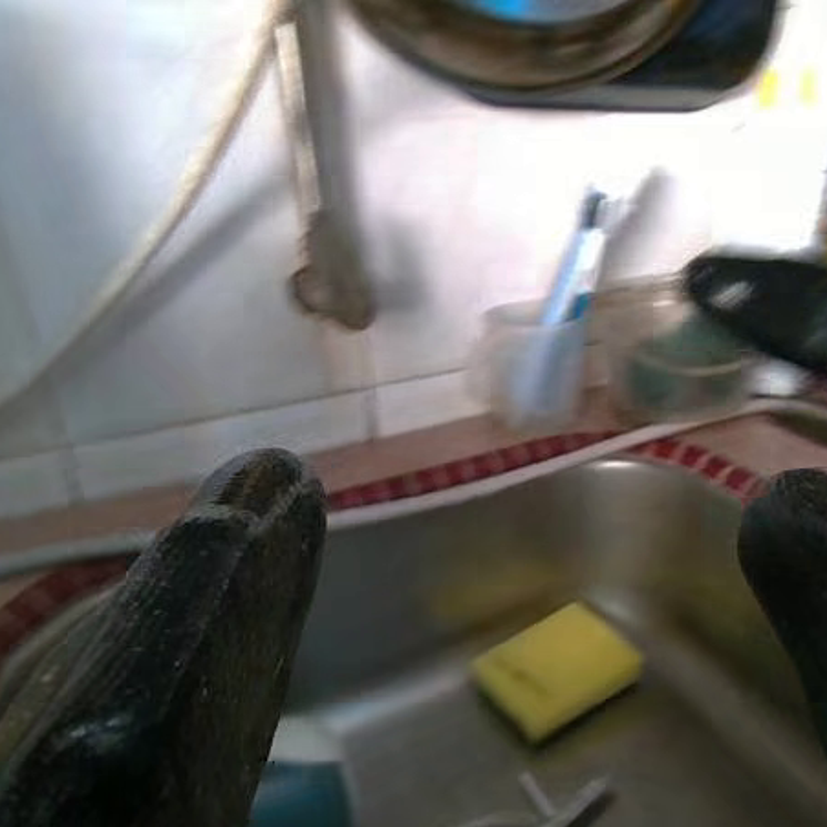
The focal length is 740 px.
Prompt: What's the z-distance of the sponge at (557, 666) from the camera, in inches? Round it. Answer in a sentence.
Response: Seen from the camera, the sponge at (557, 666) lies at a depth of 19 inches.

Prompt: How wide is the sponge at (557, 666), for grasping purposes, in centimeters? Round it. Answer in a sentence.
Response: The sponge at (557, 666) is roughly 7 centimeters across.

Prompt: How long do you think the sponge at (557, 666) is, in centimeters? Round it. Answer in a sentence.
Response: Taking its longest dimension, the sponge at (557, 666) measures about 10 centimeters.

